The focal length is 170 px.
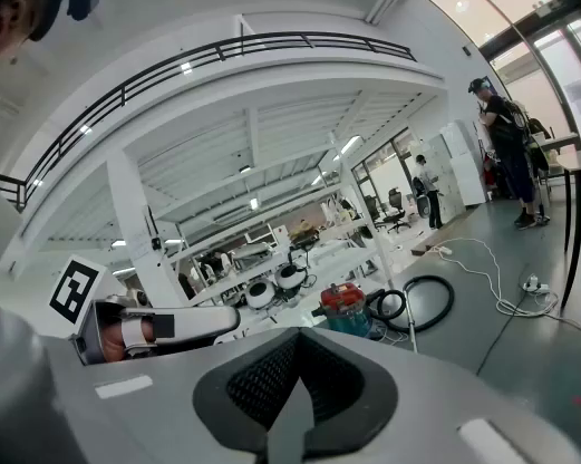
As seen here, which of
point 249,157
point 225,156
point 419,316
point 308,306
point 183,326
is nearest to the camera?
point 183,326

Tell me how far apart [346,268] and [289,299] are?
25.29 inches

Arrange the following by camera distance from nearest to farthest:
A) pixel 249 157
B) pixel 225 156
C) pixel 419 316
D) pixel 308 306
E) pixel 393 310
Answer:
1. pixel 419 316
2. pixel 393 310
3. pixel 308 306
4. pixel 225 156
5. pixel 249 157

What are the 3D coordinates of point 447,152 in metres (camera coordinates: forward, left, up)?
(2.542, -3.243, 1.734)

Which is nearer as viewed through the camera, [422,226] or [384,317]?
[384,317]

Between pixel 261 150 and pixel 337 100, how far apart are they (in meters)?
1.663

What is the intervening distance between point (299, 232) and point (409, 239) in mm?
3029

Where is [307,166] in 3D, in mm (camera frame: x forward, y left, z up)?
(2093, -208, 839)

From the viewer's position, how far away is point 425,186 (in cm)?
313.9

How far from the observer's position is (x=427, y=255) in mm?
1651

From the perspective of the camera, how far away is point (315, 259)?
2.261m

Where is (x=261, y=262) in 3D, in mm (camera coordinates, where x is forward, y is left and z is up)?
(1751, 308, -322)

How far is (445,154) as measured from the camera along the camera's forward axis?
8.540 ft

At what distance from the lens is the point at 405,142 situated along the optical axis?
4.037 m

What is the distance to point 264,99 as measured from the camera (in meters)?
1.932

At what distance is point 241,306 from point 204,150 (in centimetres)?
233.5

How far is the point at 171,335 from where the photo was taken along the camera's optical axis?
0.373 feet

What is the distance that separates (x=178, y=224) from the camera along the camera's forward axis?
1.878m

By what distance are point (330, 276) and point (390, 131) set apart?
4.895m

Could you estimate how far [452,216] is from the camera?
289.2 centimetres

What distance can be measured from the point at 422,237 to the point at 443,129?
7.850 feet

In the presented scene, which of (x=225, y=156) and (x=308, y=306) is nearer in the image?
(x=308, y=306)
